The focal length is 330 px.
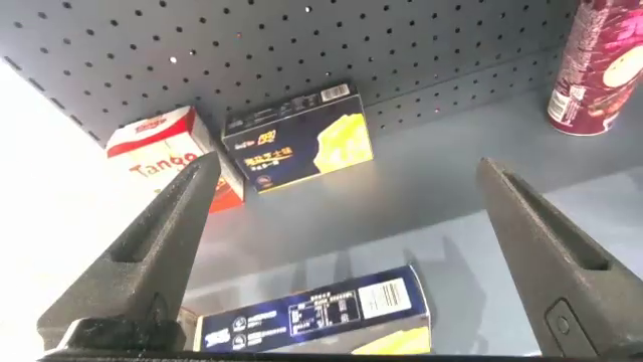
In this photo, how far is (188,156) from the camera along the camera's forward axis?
361 millimetres

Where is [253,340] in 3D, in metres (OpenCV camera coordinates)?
(-0.043, 0.101, 0.220)

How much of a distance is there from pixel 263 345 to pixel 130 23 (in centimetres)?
29.6

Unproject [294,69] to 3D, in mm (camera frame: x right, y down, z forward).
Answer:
(-27, -129, 371)

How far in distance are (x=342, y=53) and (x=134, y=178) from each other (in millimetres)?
267

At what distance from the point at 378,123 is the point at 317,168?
3.95 inches

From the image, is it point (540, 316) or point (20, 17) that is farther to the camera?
point (20, 17)

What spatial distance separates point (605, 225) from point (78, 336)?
402 millimetres

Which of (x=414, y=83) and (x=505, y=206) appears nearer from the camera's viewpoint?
(x=505, y=206)

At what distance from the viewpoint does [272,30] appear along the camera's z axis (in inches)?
13.14

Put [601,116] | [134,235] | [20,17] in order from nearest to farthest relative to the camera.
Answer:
[134,235], [20,17], [601,116]

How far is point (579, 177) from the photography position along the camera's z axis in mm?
348

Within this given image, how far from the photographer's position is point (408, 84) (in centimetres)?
40.9

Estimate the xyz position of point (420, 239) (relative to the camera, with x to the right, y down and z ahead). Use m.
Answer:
(0.106, 0.056, 0.350)

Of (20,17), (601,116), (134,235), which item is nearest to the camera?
(134,235)

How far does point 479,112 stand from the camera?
1.437 ft

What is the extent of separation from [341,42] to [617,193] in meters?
0.316

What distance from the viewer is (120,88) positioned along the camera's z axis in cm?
34.3

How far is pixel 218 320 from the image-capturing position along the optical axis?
23.4 cm

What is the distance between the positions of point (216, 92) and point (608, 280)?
371 mm

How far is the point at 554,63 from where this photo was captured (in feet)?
1.359

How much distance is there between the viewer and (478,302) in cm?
29.9

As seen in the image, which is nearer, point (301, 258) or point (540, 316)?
point (540, 316)
